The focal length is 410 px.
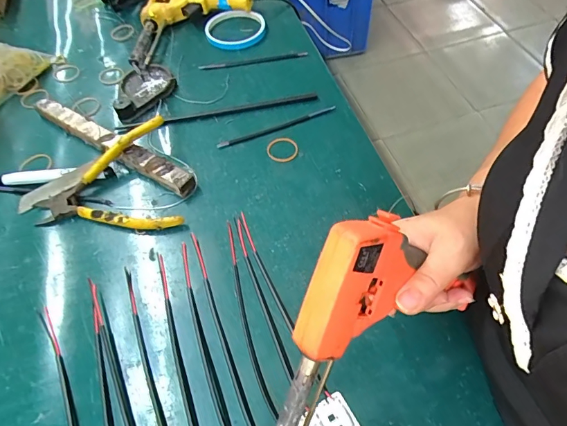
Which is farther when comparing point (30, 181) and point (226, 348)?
point (30, 181)

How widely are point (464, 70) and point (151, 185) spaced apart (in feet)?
5.465

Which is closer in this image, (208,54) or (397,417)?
(397,417)

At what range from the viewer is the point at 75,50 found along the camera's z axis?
54.6cm

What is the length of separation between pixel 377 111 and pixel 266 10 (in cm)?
108.9

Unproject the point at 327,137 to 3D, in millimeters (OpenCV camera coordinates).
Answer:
(50, -86, 460)

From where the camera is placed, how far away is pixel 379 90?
162.3 centimetres

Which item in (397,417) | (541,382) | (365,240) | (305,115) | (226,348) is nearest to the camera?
(541,382)

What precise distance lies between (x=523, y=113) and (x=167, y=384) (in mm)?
382

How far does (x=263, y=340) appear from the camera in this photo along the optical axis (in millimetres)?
337

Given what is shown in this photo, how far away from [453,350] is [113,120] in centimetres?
43.4

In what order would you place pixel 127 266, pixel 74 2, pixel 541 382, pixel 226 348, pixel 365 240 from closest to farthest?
pixel 541 382, pixel 365 240, pixel 226 348, pixel 127 266, pixel 74 2

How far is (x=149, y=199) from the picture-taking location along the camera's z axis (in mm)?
426

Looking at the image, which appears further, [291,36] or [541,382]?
[291,36]

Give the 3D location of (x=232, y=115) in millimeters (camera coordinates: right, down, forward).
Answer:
(-60, -115, 485)

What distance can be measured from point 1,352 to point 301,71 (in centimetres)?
43.4

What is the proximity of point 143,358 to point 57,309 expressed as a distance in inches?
3.71

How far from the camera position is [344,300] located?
236 mm

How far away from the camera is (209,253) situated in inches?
15.17

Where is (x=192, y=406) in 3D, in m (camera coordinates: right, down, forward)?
(-0.071, 0.151, 0.320)

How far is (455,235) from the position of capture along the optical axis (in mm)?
264

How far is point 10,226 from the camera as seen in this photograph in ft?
1.355

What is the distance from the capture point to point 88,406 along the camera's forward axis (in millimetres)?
321
